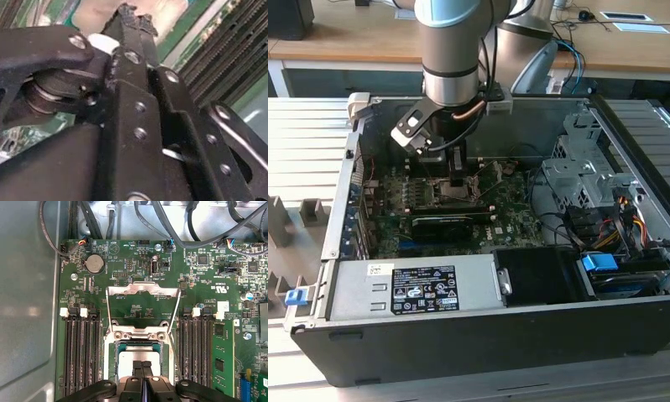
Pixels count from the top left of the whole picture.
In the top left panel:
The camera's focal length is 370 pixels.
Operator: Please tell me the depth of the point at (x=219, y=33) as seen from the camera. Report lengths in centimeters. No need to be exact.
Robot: 18 centimeters
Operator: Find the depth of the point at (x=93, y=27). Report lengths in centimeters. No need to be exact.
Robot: 17 centimeters
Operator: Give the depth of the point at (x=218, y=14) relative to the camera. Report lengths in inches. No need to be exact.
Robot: 7 inches
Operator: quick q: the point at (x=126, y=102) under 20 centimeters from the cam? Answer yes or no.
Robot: yes
